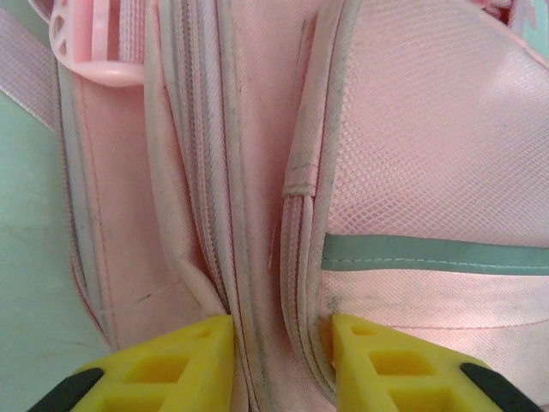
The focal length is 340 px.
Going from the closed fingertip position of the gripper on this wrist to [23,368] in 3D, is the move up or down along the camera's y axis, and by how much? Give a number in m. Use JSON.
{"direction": "down", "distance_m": 0.024}

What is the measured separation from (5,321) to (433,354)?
0.14 metres

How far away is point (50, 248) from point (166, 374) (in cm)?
8.6

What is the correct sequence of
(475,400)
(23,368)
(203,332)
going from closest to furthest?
(475,400)
(203,332)
(23,368)

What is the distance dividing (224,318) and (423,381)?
48 mm

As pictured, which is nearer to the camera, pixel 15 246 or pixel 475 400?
pixel 475 400

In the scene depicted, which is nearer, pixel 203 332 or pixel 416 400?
pixel 416 400

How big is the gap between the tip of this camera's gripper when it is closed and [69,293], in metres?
0.09

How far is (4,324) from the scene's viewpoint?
0.12 meters

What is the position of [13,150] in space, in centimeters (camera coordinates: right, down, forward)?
(-9.8, -2.1, 12.5)

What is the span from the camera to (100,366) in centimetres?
6.5

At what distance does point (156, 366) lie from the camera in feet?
0.24

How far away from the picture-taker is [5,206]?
12.2 cm

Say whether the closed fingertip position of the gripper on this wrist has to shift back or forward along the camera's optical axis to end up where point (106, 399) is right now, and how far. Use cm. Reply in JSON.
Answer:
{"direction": "back", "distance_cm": 3.7}

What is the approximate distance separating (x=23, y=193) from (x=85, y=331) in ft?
0.19

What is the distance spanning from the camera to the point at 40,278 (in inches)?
4.94

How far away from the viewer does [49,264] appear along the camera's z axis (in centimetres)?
12.7

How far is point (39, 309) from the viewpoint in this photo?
0.12m

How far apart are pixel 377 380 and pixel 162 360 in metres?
0.04

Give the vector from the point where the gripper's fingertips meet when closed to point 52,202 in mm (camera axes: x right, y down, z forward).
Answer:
(-87, -36, 36)

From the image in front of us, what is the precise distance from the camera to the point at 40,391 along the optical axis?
0.12 meters

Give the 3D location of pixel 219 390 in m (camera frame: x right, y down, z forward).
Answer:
(-0.012, 0.041, 0.074)

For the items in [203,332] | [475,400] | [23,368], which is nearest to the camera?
[475,400]

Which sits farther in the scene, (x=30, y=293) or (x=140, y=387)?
(x=30, y=293)

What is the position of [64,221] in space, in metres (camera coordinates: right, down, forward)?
(-0.081, 0.006, 0.129)

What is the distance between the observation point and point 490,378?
0.194 feet

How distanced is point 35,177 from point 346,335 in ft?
0.41
